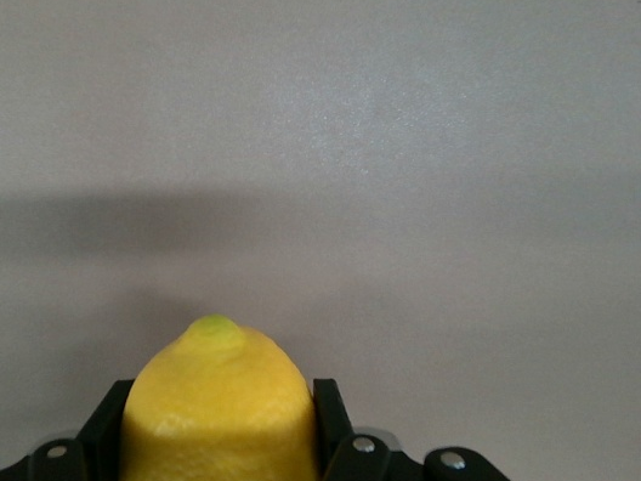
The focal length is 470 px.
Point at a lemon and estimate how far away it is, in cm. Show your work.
Location: (219, 442)
Edges: (123, 416), (313, 416)
Size in pixels = 313 - 123 = 190 px
True size ≈ 5.4 cm
Depth = focal length × true size / size in pixels = 470 × 5.4 / 190 = 13.4 cm
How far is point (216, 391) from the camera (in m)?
0.13
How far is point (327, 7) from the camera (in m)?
0.20
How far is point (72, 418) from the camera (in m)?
0.23
